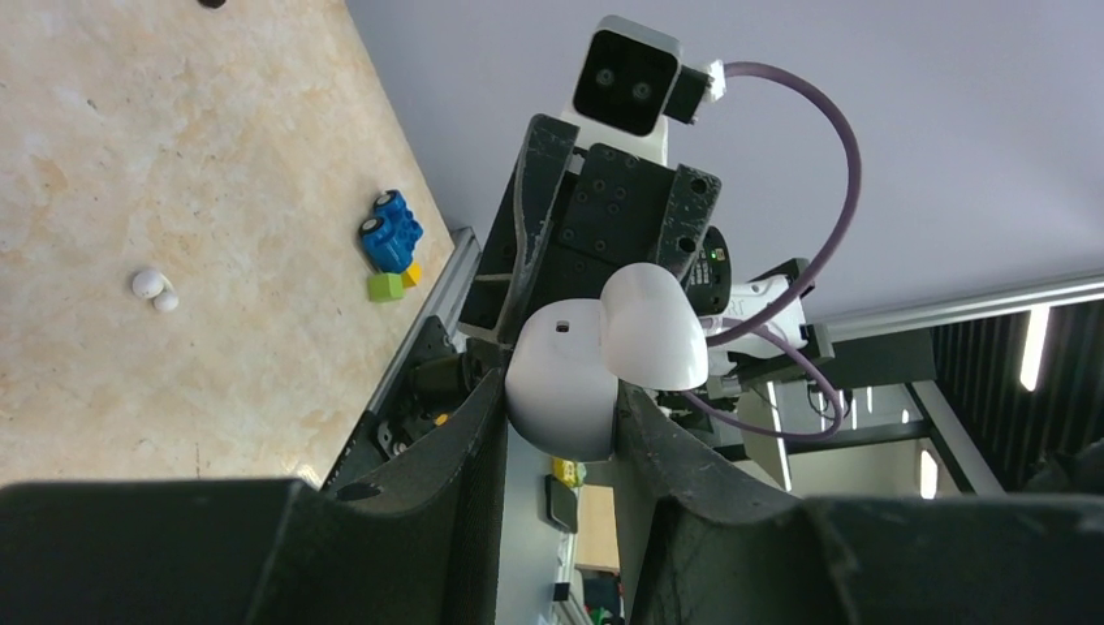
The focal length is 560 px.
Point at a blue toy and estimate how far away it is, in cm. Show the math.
Location: (388, 228)
Opposite edges: (373, 206), (408, 266)
Apparent size = √((408 − 373)² + (266 − 206)²) = 69 px
True size ≈ 7.4 cm
Depth = focal length × true size ÷ apparent size = 560 × 7.4 ÷ 69 = 60.1 cm
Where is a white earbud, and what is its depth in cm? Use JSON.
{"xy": [151, 285], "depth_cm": 33.6}
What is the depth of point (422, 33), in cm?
68.5
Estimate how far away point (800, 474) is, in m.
4.600
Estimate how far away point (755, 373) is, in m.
0.540
